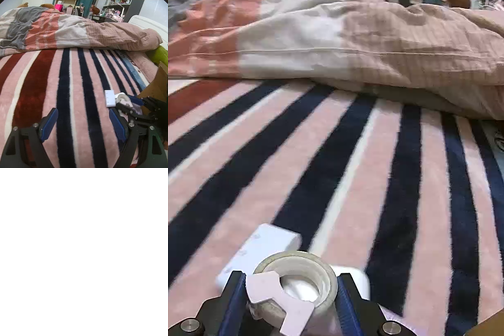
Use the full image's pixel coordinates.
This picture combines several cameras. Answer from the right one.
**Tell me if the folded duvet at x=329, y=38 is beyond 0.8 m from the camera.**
no

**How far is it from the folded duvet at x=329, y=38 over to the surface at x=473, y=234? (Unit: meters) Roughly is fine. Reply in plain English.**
The estimated distance from the surface at x=473, y=234 to the folded duvet at x=329, y=38 is 0.31 m.

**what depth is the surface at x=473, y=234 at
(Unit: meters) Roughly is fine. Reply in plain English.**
From where the picture was taken, the surface at x=473, y=234 is about 0.20 m away.

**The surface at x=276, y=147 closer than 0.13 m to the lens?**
no

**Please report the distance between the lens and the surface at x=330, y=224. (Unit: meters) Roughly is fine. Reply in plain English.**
The surface at x=330, y=224 lies at roughly 0.18 m from the camera.

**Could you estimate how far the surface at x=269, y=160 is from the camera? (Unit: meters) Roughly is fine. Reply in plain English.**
The distance between the lens and the surface at x=269, y=160 is 0.22 m.

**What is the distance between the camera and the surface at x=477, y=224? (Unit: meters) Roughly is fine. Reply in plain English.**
The surface at x=477, y=224 appears at a camera distance of 0.21 m.

